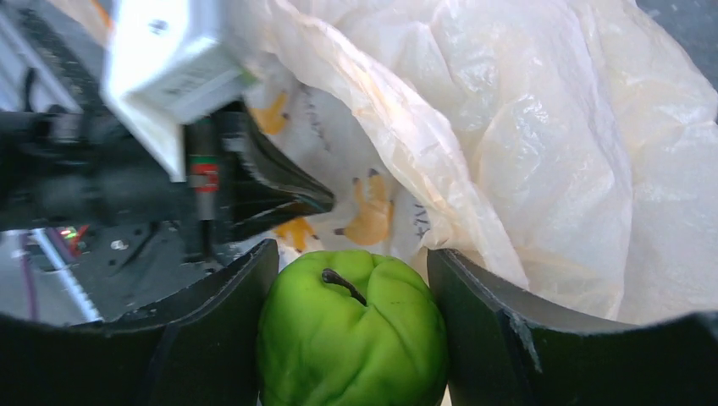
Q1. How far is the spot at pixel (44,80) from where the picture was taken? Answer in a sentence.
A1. The camera is separated from the spot at pixel (44,80) by 16.4 in.

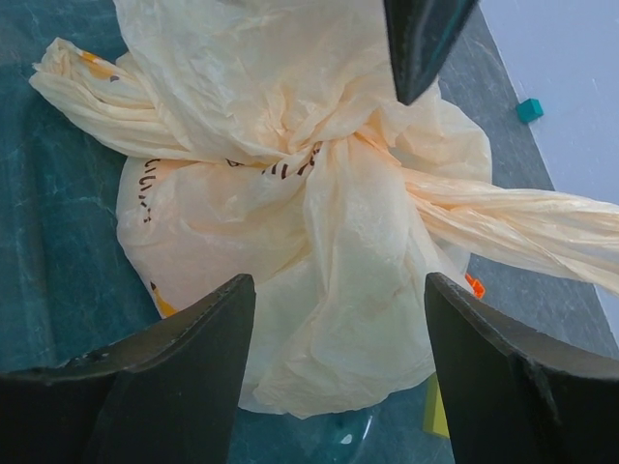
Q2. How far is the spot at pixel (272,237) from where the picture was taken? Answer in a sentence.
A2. The camera is separated from the spot at pixel (272,237) by 7.1 in.

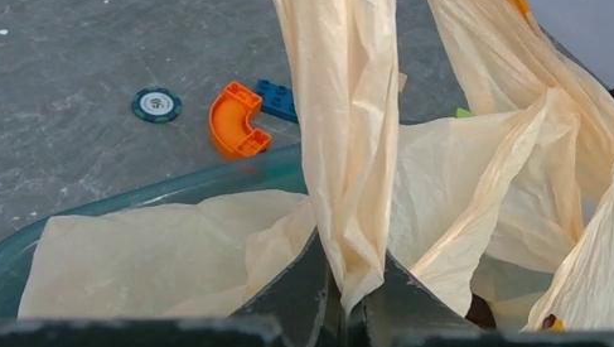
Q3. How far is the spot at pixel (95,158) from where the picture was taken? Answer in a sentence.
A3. The camera is separated from the spot at pixel (95,158) by 16.8 in.

